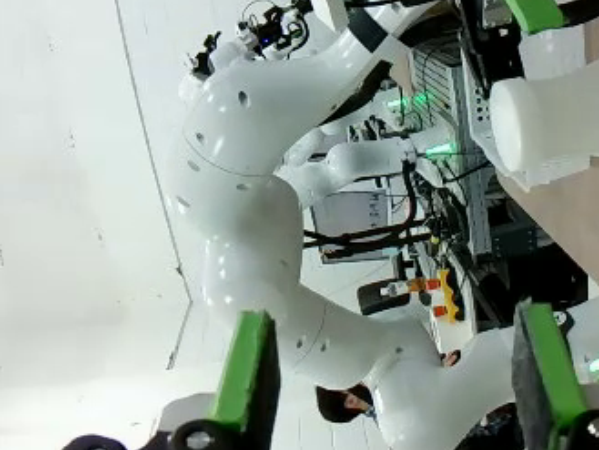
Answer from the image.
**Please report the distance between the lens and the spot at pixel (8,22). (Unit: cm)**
Approximately 381.0 cm.

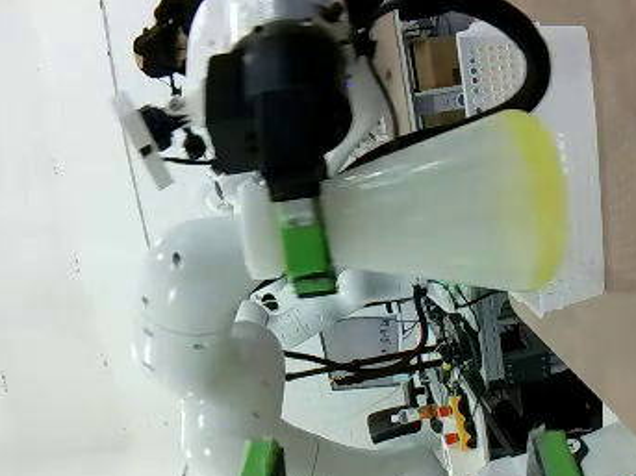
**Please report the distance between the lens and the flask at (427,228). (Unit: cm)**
Approximately 33.4 cm.

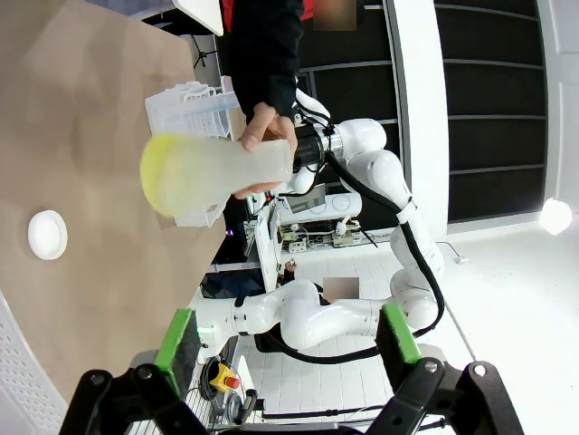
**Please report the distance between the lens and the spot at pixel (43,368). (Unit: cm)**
Approximately 24.7 cm.

